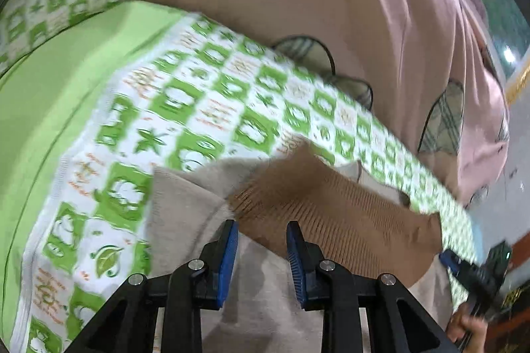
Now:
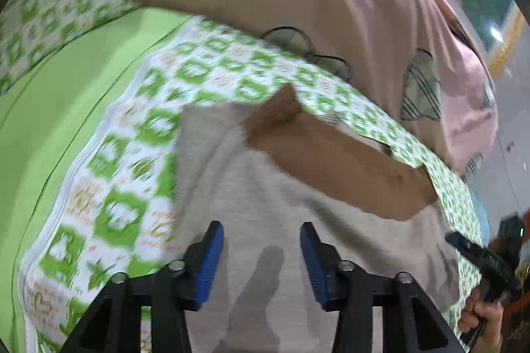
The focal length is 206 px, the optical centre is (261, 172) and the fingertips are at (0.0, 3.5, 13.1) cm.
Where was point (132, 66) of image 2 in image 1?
[96, 90]
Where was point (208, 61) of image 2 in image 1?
[199, 80]
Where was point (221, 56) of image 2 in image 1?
[218, 73]
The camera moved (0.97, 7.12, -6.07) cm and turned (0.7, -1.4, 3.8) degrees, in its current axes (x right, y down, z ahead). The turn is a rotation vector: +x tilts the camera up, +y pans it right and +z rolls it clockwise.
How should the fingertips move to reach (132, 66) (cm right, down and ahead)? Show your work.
Same point in image 1: (96, 90)
Lens distortion: too large to triangulate
Depth ≈ 19.9 cm
Right of the camera ≈ -16.4 cm
Down from the camera ≈ -13.6 cm
Offset = (right, down, depth) - fingertips = (-16.4, -13.6, 19.9) - (0.0, 3.5, 13.1) = (-16.4, -17.1, 6.8) cm
Would closing now pinch that exact spot? no
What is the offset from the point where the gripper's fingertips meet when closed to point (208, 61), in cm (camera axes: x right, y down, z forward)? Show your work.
Same point in image 1: (199, 80)
Lens distortion: too large to triangulate
Depth ≈ 25.4 cm
Right of the camera ≈ -7.6 cm
Down from the camera ≈ -15.9 cm
Offset = (right, down, depth) - fingertips = (-7.6, -15.9, 25.4) - (0.0, 3.5, 13.1) = (-7.6, -19.4, 12.3) cm
Would closing now pinch that exact spot? no
